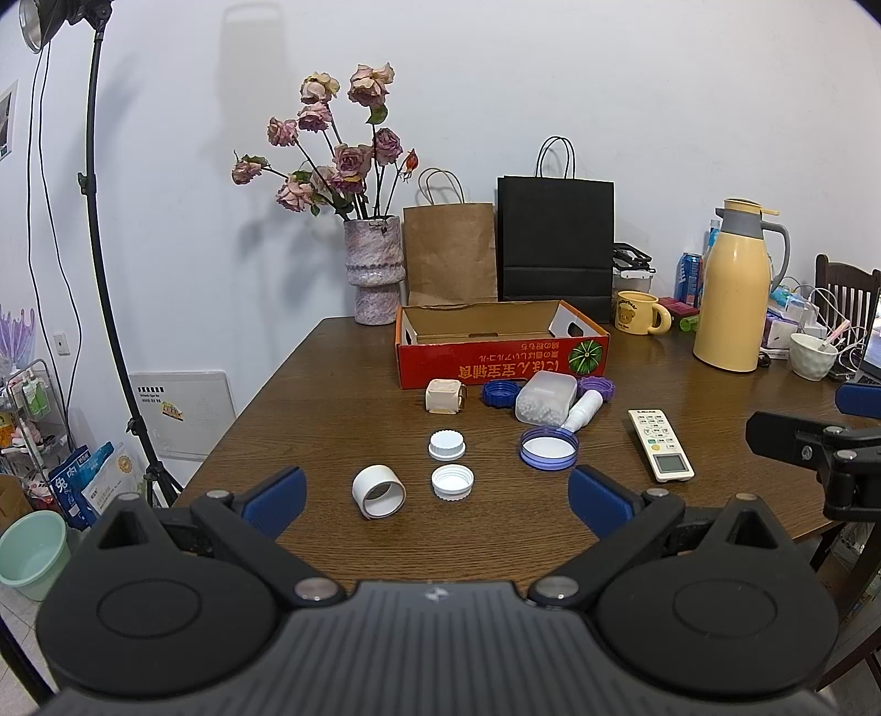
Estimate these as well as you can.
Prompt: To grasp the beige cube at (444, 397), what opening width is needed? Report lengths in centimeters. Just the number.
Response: 5.2

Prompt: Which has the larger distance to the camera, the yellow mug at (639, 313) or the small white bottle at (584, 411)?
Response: yellow mug

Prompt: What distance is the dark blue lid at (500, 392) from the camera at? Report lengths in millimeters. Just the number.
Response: 571

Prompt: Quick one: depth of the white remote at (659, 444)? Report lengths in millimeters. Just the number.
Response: 420

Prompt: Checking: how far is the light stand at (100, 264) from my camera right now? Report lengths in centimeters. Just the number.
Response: 64.1

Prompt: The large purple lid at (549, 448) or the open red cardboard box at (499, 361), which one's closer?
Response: large purple lid

